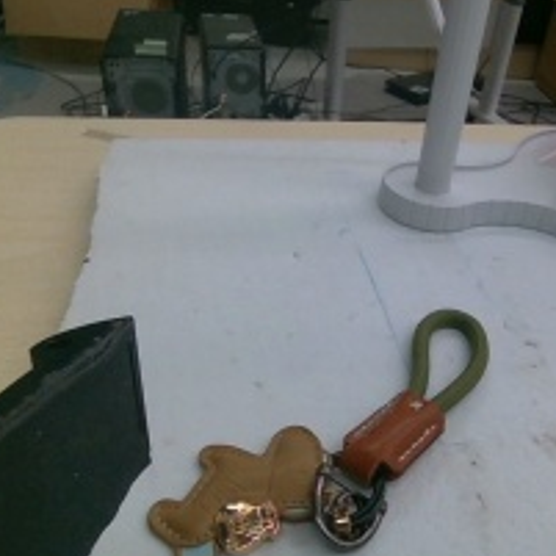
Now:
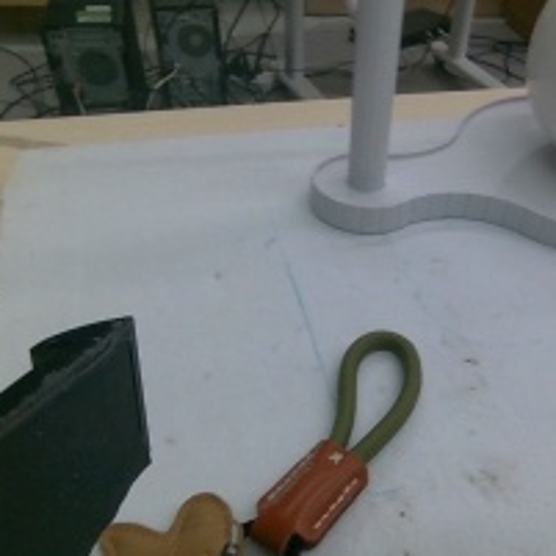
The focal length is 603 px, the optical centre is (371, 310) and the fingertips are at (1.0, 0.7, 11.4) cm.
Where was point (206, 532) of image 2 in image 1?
[298, 457]
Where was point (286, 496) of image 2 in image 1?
[371, 433]
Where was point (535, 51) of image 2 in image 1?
out of view
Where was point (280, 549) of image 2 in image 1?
[368, 476]
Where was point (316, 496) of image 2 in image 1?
[399, 435]
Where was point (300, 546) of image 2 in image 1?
[385, 475]
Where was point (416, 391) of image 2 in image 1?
[483, 362]
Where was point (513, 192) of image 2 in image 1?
out of view
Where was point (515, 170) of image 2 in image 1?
out of view
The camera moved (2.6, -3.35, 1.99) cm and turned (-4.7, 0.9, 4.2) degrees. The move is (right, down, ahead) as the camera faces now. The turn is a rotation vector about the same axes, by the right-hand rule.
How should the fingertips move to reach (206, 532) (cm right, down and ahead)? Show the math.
Same point in image 1: (298, 457)
Lens distortion: small
Corrected for the turn = (298, 457) rotated by (4.7, -0.9, -4.2) degrees = (299, 411)
Disparity in y = 411 − 532 = -121 px
Pixels from centre = 411 − 310 = 101 px
Depth = (focal length × move down − pixels from centre × move ahead) / disparity = (603 × (-3.35) − 101 × 1.99) / (-121) = (-2020.05 − 200.99) / (-121) = -2221.04 / (-121) = 18.4 cm
Right of the camera = (x − centre x) × depth / focal length = (206 − 371) × 18.4 / 603 = -5.0 cm
Down from the camera = (y − centre y) × depth / focal length = (532 − 310) × 18.4 / 603 = 6.8 cm
From the fingertips = (right, down, depth) − fingertips = (-5.0, 6.8, 18.4) − (1.0, 0.7, 11.4) = (-6.0, 6.1, 7.0) cm
Would closing now pinch that exact spot? no
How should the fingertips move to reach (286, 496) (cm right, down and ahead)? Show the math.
Same point in image 1: (371, 433)
Lens distortion: small
Corrected for the turn = (371, 433) rotated by (4.7, -0.9, -4.2) degrees = (369, 382)
Disparity in y = 382 − 496 = -114 px
Pixels from centre = 382 − 310 = 72 px
Depth = (focal length × move down − pixels from centre × move ahead) / disparity = (603 × (-3.35) − 72 × 1.99) / (-114) = (-2020.05 − 143.28) / (-114) = -2163.33 / (-114) = 19.0 cm
Right of the camera = (x − centre x) × depth / focal length = (286 − 371) × 19.0 / 603 = -2.7 cm
Down from the camera = (y − centre y) × depth / focal length = (496 − 310) × 19.0 / 603 = 5.9 cm
From the fingertips = (right, down, depth) − fingertips = (-2.7, 5.9, 19.0) − (1.0, 0.7, 11.4) = (-3.7, 5.2, 7.6) cm
Would closing now pinch that exact spot? no
